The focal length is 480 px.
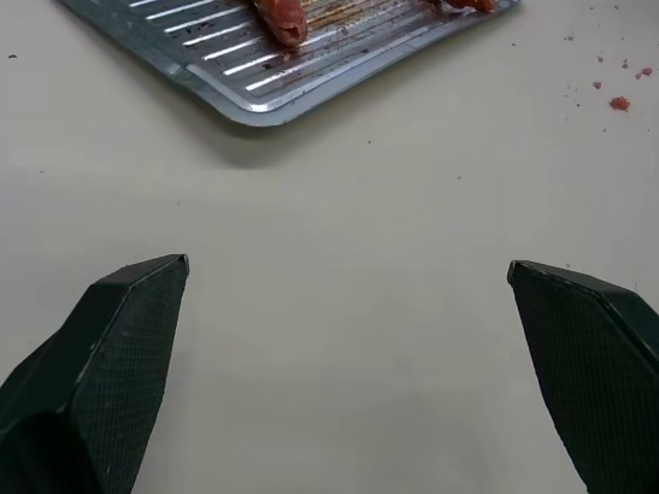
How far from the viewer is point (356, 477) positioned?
10.5 centimetres

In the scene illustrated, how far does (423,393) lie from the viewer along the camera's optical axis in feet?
0.374

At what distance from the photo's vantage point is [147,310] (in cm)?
7.7

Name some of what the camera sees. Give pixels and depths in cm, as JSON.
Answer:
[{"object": "tray", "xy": [149, 27], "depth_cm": 19.5}]

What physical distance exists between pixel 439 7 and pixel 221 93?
0.152 metres

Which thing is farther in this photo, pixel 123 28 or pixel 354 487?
pixel 123 28

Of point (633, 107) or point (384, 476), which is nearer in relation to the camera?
point (384, 476)

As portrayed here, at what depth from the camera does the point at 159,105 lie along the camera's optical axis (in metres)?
0.174

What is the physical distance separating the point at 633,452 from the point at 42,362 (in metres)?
0.080

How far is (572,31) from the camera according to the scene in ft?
0.868

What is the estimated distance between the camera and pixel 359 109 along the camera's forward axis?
0.632ft

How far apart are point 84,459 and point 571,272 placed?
3.44 inches

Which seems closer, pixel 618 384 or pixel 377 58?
pixel 618 384

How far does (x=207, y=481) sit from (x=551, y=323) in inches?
2.94

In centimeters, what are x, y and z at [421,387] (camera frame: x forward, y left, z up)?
(11.5, -2.2, -3.4)

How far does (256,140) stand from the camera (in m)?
0.171

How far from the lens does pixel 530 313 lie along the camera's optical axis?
95 mm

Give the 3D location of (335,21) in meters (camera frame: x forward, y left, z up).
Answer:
(0.229, -0.003, 0.112)
